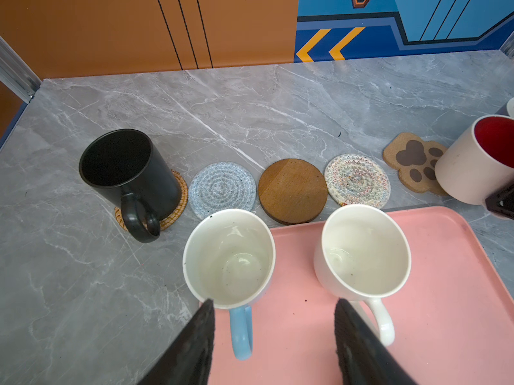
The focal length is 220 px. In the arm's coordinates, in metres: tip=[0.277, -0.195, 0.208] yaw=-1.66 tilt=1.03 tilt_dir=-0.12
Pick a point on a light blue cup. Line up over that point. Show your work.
Light blue cup: at (228, 257)
Spot straight below the gripper: (266, 326)
Gap right in the image ≈ -0.051 m
Gap up in the image ≈ 0.075 m
Image right, in the arm's axes = (cos(yaw), sin(yaw)) = (cos(-1.66), sin(-1.66)) = (-0.089, -0.996)
Image up, in the arm's axes = (-sin(yaw), cos(yaw)) = (0.996, -0.089)
Move = gap right × image right + gap up × image up = -0.051 × (-0.089, -0.996) + 0.075 × (0.996, -0.089) = (0.079, 0.044) m
Goal = tip + move = (0.277, -0.195) + (0.079, 0.044) = (0.356, -0.151) m
Length of the move = √(0.079² + 0.044²) = 0.090 m
Lined up already (within 0.02 m)? 0.090 ≥ 0.02, so no
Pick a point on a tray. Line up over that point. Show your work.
Tray: at (466, 340)
Spot straight below the gripper: (266, 326)
Gap right in the image ≈ 0.234 m
Gap up in the image ≈ -0.016 m
Image right, in the arm's axes = (cos(yaw), sin(yaw)) = (cos(-1.66), sin(-1.66)) = (-0.089, -0.996)
Image up, in the arm's axes = (-sin(yaw), cos(yaw)) = (0.996, -0.089)
Move = gap right × image right + gap up × image up = 0.234 × (-0.089, -0.996) + (-0.016) × (0.996, -0.089) = (-0.037, -0.232) m
Goal = tip + move = (0.277, -0.195) + (-0.037, -0.232) = (0.240, -0.427) m
Length of the move = √((-0.037)² + (-0.232)²) = 0.235 m
Lined up already (within 0.02 m)? 0.235 ≥ 0.02, so no
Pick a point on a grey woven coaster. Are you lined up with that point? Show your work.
Grey woven coaster: at (222, 187)
Spot straight below the gripper: (266, 326)
Gap right in the image ≈ -0.071 m
Gap up in the image ≈ 0.177 m
Image right, in the arm's axes = (cos(yaw), sin(yaw)) = (cos(-1.66), sin(-1.66)) = (-0.089, -0.996)
Image up, in the arm's axes = (-sin(yaw), cos(yaw)) = (0.996, -0.089)
Move = gap right × image right + gap up × image up = -0.071 × (-0.089, -0.996) + 0.177 × (0.996, -0.089) = (0.183, 0.055) m
Goal = tip + move = (0.277, -0.195) + (0.183, 0.055) = (0.460, -0.140) m
Length of the move = √(0.183² + 0.055²) = 0.191 m
Lined up (within 0.02 m)? 0.191 ≥ 0.02, so no
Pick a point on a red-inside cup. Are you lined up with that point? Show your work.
Red-inside cup: at (511, 142)
Spot straight below the gripper: (266, 326)
Gap right in the image ≈ 0.320 m
Gap up in the image ≈ 0.189 m
Image right, in the arm's axes = (cos(yaw), sin(yaw)) = (cos(-1.66), sin(-1.66)) = (-0.089, -0.996)
Image up, in the arm's axes = (-sin(yaw), cos(yaw)) = (0.996, -0.089)
Move = gap right × image right + gap up × image up = 0.320 × (-0.089, -0.996) + 0.189 × (0.996, -0.089) = (0.160, -0.336) m
Goal = tip + move = (0.277, -0.195) + (0.160, -0.336) = (0.437, -0.531) m
Length of the move = √(0.160² + (-0.336)²) = 0.372 m
Lined up (within 0.02 m)? 0.372 ≥ 0.02, so no
